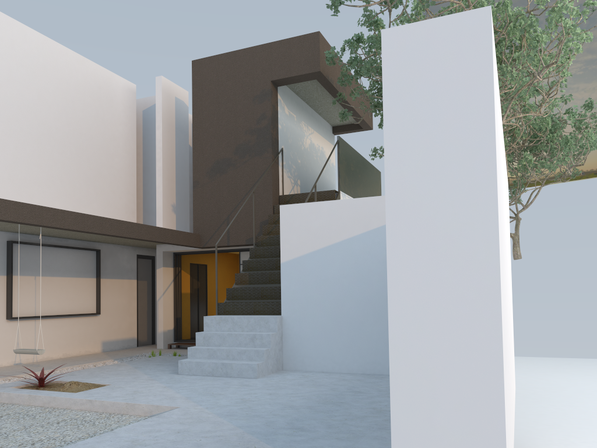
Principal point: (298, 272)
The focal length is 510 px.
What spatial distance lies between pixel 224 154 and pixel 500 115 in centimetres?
731

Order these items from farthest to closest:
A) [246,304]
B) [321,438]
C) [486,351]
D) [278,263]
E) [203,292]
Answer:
[203,292] → [278,263] → [246,304] → [321,438] → [486,351]

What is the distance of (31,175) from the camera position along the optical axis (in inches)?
350

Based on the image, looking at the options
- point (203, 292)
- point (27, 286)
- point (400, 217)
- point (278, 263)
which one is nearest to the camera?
point (400, 217)

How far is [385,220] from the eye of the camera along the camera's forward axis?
6.48 meters

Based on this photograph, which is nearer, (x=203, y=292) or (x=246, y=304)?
(x=246, y=304)

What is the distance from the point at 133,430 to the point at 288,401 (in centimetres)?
153

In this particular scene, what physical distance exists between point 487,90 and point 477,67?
11 centimetres

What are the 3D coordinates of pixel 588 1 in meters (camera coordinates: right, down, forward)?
(3.93, -3.67, 6.97)

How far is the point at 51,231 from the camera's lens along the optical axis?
8.44 metres

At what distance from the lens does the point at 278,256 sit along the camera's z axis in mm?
8349

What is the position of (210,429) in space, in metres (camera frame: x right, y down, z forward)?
(-0.67, 1.19, 3.91)

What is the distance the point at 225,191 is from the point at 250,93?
1.92m

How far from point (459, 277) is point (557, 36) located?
695 cm

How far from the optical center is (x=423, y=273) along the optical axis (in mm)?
2304

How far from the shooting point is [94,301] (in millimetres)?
10087

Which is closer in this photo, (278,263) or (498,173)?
(498,173)

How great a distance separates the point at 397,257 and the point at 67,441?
3155 millimetres

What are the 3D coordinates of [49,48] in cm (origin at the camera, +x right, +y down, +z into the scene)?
(-451, -405, 932)

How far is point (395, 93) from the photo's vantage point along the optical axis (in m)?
2.38

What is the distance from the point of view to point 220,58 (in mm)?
10049

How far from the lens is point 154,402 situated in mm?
4965

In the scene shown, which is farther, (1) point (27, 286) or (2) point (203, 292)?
(2) point (203, 292)
